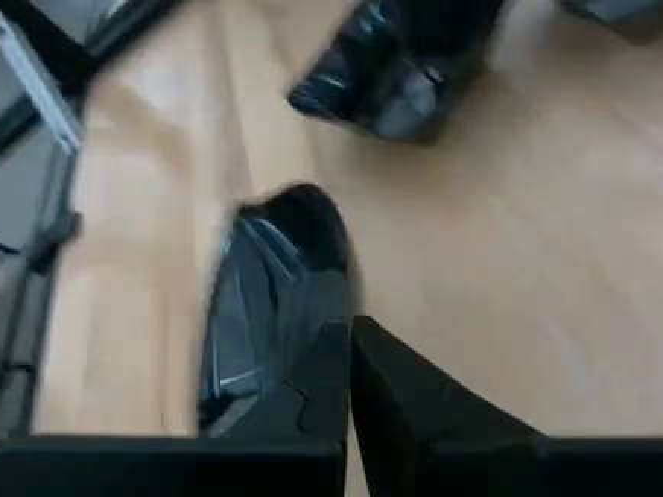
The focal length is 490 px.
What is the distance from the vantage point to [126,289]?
296mm

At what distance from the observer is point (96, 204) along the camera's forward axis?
371 millimetres

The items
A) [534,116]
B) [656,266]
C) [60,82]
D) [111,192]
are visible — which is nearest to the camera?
[656,266]

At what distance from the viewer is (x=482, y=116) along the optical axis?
8.69 inches

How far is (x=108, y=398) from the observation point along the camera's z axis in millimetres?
254

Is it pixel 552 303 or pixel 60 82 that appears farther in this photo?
pixel 60 82

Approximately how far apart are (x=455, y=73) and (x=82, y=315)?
0.852 ft

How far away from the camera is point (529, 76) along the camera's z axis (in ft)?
0.716

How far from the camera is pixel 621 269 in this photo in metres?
0.162

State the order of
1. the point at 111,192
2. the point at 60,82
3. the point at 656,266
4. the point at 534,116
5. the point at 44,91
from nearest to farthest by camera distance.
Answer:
the point at 656,266 → the point at 534,116 → the point at 111,192 → the point at 44,91 → the point at 60,82

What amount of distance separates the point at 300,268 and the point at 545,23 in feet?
0.510

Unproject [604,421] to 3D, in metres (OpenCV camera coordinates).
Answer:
(0.077, 0.049, 0.144)

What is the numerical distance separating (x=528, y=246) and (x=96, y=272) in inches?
10.60

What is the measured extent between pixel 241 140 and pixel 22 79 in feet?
0.943

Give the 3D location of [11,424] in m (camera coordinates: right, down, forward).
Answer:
(-0.194, 0.107, 0.284)

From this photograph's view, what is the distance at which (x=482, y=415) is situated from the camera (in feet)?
0.211

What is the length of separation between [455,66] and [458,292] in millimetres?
98

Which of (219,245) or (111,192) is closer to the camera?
(219,245)

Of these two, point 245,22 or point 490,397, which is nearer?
point 490,397

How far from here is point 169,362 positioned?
0.244m

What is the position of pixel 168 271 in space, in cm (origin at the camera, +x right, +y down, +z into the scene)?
(-9.6, 1.3, 28.3)

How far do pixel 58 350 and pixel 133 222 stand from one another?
0.313ft

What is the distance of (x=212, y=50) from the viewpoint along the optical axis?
0.394 meters
